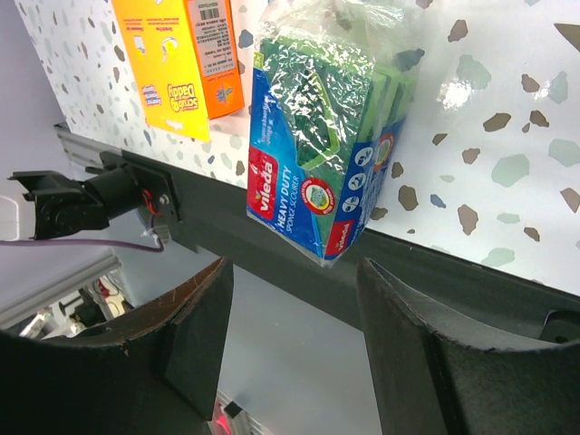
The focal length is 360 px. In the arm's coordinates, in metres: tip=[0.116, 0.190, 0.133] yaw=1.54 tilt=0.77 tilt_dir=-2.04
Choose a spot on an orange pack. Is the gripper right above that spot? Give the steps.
Orange pack: pixel (179, 41)
Spot straight below the gripper: (424, 170)
Error right in the picture ~ -0.180 m
Error up in the picture ~ 0.066 m
Picture right, in the arm's axes = (cos(yaw), sin(yaw)) = (cos(1.54), sin(1.54)) = (0.031, 1.000)
Picture up, in the arm's axes = (-sin(yaw), cos(yaw)) = (-1.000, 0.031)
Move = error right * picture right + error up * picture up = -0.180 * (0.031, 1.000) + 0.066 * (-1.000, 0.031) = (-0.072, -0.178) m
Goal = tip + move = (0.116, 0.190) + (-0.072, -0.178) = (0.044, 0.012) m
Length of the move = sqrt((-0.072)**2 + (-0.178)**2) = 0.192 m
Lined up (within 0.02 m)? 0.192 >= 0.02, so no
